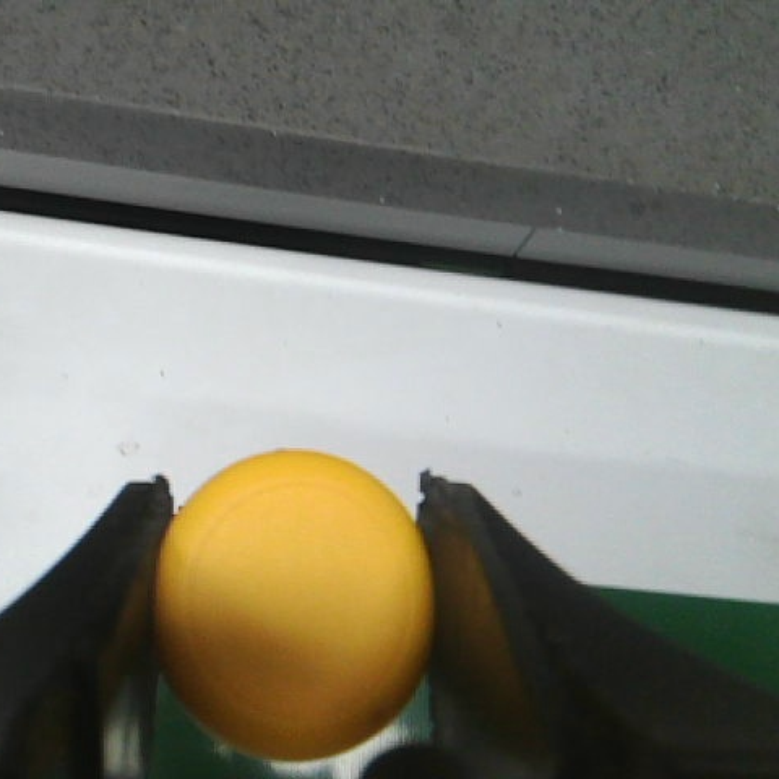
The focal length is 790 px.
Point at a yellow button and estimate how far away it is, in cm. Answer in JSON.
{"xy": [294, 583], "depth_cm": 10.4}
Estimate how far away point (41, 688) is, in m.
0.067
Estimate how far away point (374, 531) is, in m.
0.108
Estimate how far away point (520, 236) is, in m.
0.399
